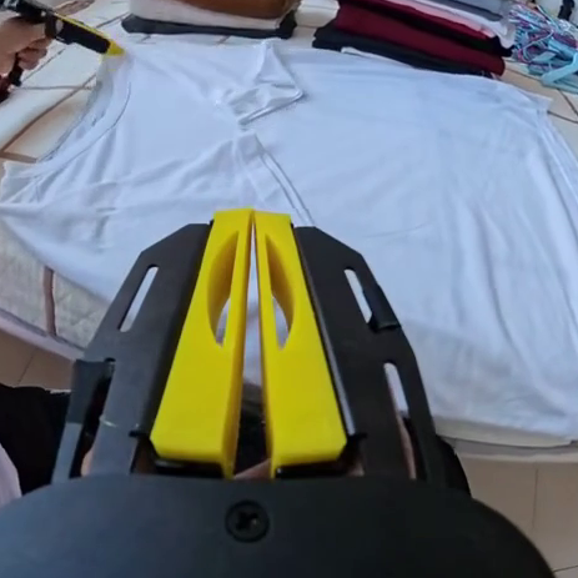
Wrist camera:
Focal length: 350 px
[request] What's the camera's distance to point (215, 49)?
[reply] It's about 55 cm away.
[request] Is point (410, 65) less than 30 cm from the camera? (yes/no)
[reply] no
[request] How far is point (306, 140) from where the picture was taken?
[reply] About 39 cm.
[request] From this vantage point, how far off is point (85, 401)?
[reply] It's 6 cm away.
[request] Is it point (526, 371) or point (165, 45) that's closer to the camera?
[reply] That would be point (526, 371).
